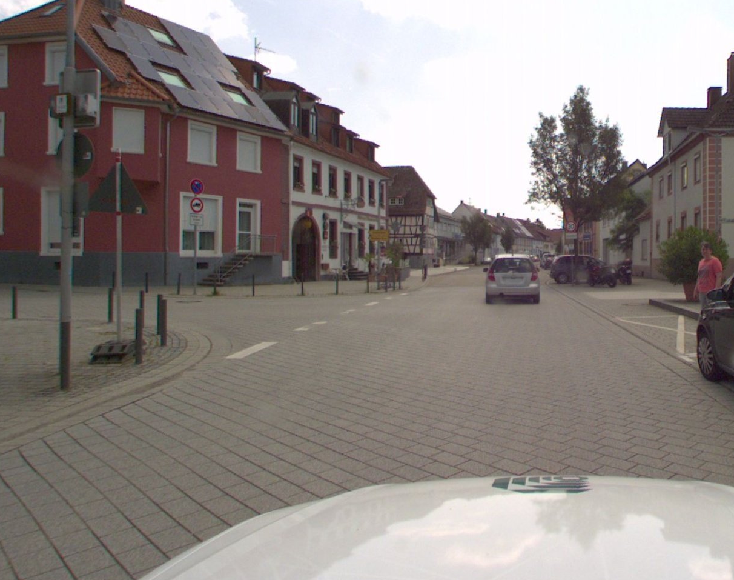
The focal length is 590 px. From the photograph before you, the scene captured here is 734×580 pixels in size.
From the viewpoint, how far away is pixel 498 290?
58.5ft

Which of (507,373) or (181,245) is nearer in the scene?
(507,373)

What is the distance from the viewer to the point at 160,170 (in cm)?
2802

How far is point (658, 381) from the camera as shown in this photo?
6.31m

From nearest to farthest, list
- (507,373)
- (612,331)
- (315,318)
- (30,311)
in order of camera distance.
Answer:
(507,373), (612,331), (315,318), (30,311)

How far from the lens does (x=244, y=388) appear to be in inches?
295

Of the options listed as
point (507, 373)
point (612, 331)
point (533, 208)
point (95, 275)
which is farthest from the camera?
point (533, 208)

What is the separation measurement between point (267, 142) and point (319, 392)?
88.8 feet

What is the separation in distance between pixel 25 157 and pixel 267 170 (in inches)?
372

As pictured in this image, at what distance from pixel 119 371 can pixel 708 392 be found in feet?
24.2

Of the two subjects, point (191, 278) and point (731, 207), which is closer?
point (731, 207)

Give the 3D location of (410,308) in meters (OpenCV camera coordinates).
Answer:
(1.36, 0.52, 16.97)

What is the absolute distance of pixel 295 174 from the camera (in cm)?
3524

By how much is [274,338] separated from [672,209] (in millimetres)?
26837

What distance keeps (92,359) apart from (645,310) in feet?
37.6

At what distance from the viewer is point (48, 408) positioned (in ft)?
23.8

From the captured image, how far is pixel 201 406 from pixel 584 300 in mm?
13916

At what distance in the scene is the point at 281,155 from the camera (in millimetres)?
33078

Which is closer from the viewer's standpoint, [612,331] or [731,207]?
[612,331]

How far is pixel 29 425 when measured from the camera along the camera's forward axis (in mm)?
6594

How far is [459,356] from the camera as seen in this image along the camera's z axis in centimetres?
893

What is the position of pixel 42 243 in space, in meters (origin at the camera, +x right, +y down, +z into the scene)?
(-12.73, -2.05, 29.05)

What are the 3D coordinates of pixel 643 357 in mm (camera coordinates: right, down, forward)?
(3880, 982, 7698)
